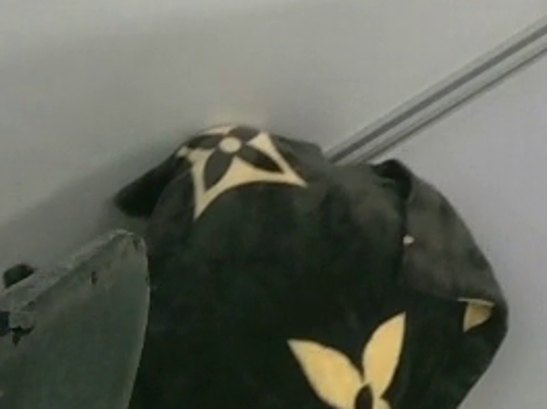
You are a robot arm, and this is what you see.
range offset pixel <452, 94> behind pixel <350, 15>: 134 millimetres
sensor-to-pixel <502, 362> distance: 890 millimetres
sensor-to-pixel <283, 165> distance: 887 millimetres
pixel <227, 171> depth from viewpoint: 883 millimetres
